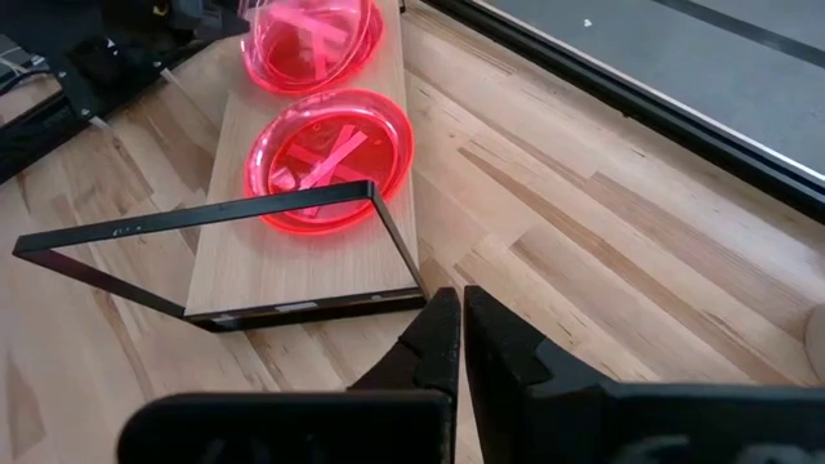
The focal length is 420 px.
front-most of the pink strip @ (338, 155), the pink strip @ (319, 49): pink strip @ (338, 155)
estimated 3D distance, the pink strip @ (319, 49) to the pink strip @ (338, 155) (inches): 6.2
